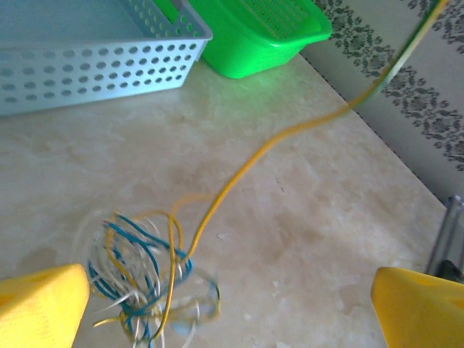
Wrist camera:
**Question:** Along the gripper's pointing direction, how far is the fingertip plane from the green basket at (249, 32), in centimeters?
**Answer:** The green basket at (249, 32): 31.0 centimeters.

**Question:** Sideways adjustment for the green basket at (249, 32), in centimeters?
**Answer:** Something like 2.3 centimeters right.

